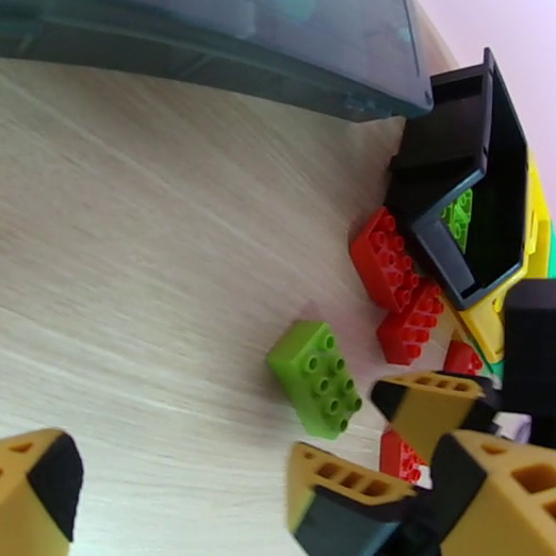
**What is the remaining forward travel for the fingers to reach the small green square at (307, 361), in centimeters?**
10 cm ahead.

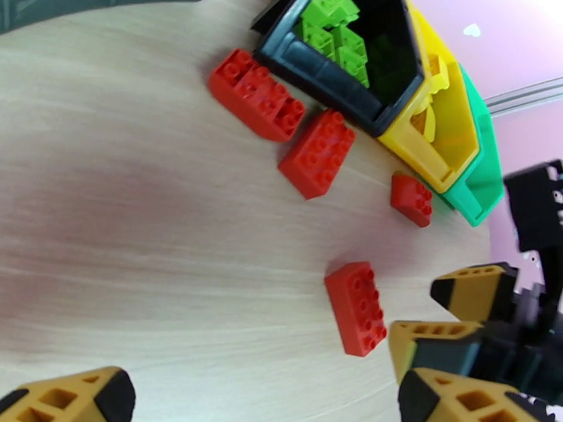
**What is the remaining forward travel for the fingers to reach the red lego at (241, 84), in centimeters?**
14 cm ahead.

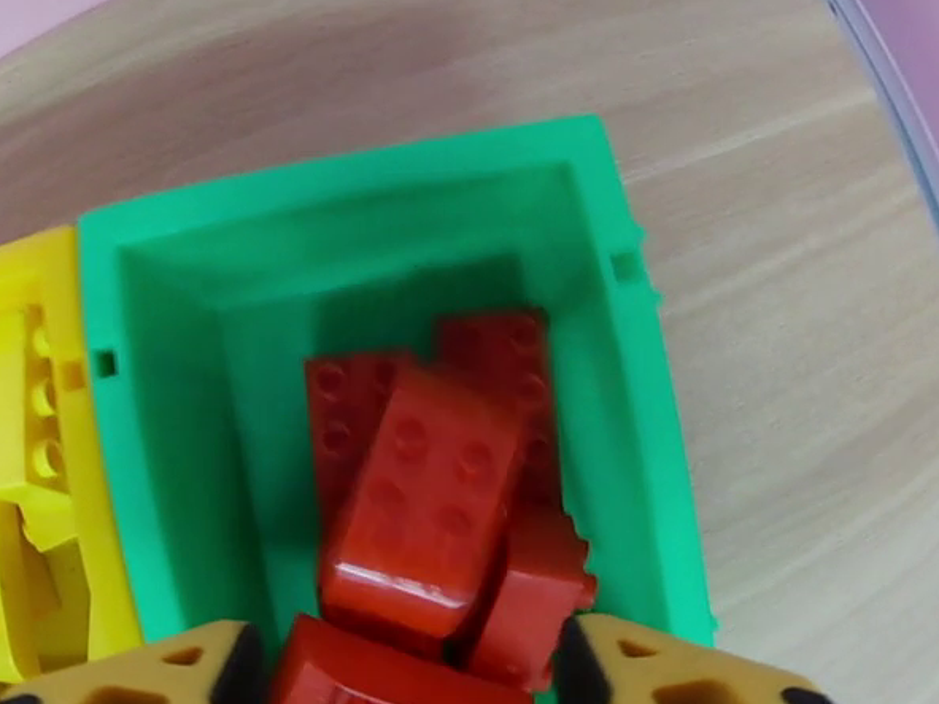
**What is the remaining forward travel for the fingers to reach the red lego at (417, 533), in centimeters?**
5 cm ahead.

